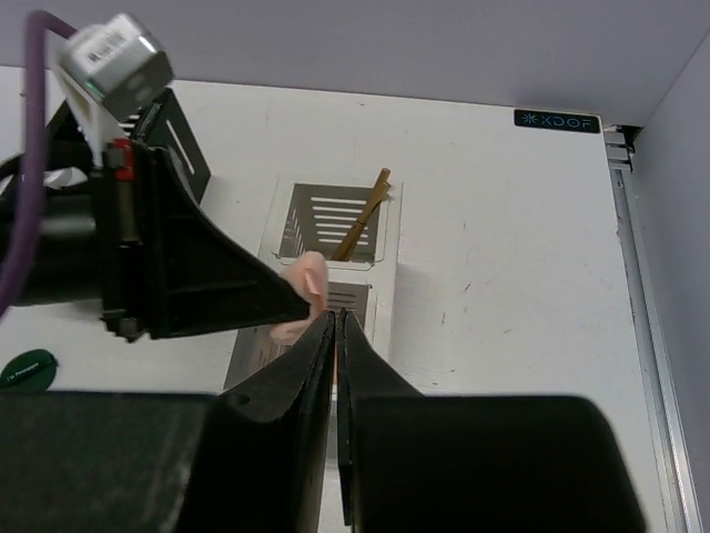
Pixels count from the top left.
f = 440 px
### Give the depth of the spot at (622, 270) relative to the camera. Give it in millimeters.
Somewhere near 462mm.

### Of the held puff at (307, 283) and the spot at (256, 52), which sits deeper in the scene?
The more distant is the spot at (256, 52).

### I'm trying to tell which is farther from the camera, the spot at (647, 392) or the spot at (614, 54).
The spot at (614, 54) is the farther one.

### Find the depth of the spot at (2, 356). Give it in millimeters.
About 439mm from the camera.

